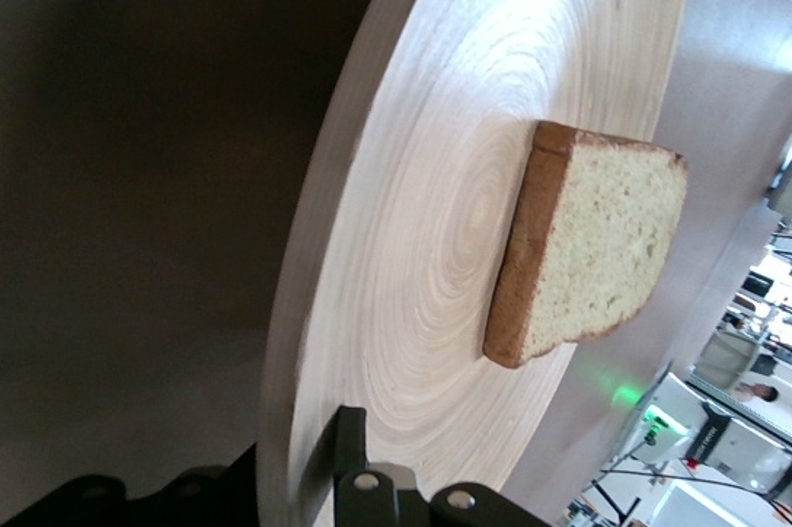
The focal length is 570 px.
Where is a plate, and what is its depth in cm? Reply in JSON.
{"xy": [436, 238], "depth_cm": 19.9}
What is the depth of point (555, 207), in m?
0.228
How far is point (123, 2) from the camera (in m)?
0.122
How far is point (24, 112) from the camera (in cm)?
11.8
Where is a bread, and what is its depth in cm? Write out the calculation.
Pixel: (588, 238)
Edges: (563, 343), (617, 137)
Size in pixels = √((617 - 563)² + (343 - 137)²) = 213 px
Real size ≈ 10.1 cm
Distance from the camera = focal length · real size / size in pixels = 570 · 10.1 / 213 = 27.0 cm
